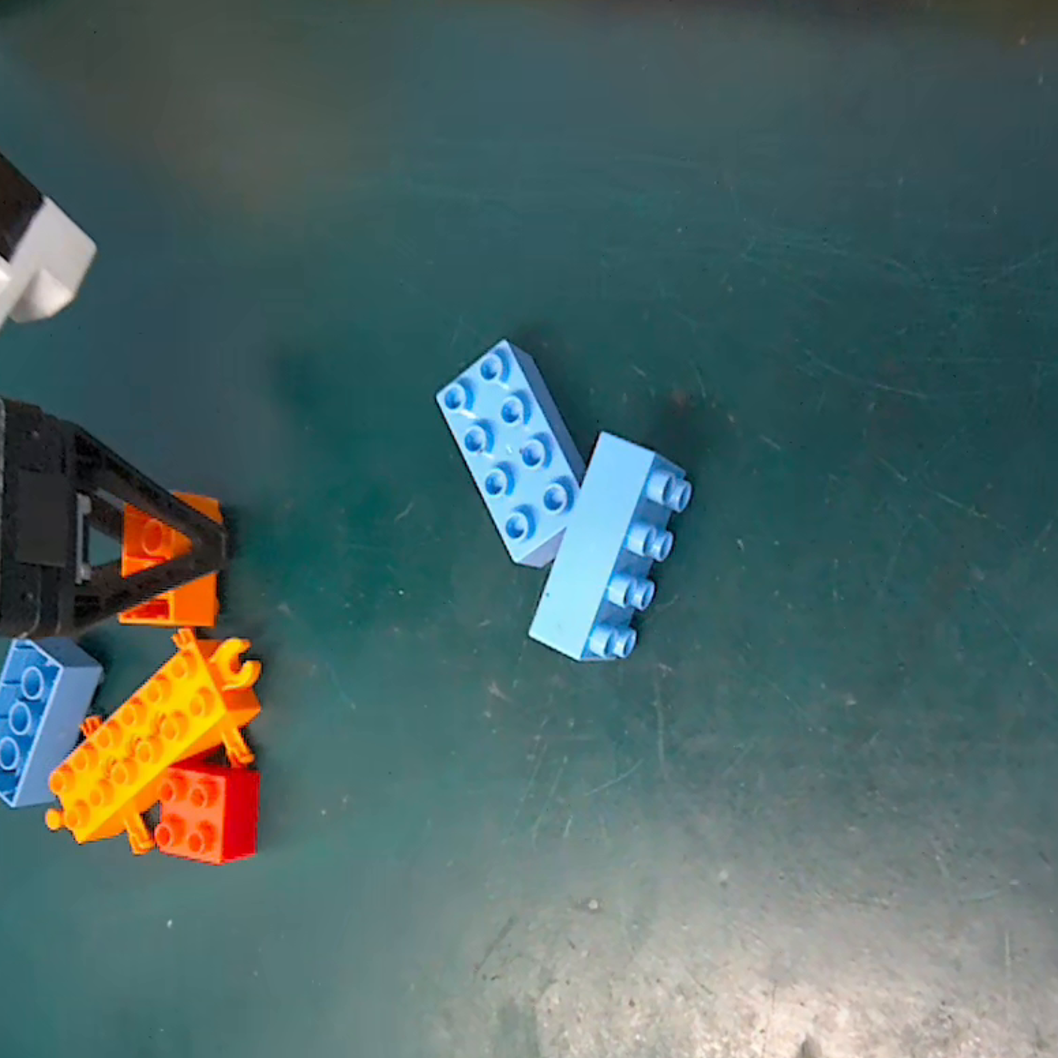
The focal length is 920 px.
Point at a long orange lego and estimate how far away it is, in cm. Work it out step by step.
Location: (187, 715)
Endpoints: (74, 836), (249, 660)
Size in pixels = √((249 − 74)² + (836 − 660)²) = 248 px
Real size ≈ 10.3 cm
Depth = focal length × real size ÷ size in pixels = 920 × 10.3 ÷ 248 = 38.2 cm
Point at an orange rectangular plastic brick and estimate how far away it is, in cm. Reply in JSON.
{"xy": [150, 544], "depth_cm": 34.1}
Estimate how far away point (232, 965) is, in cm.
37.3
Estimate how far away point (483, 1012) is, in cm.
33.0
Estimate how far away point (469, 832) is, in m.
0.33
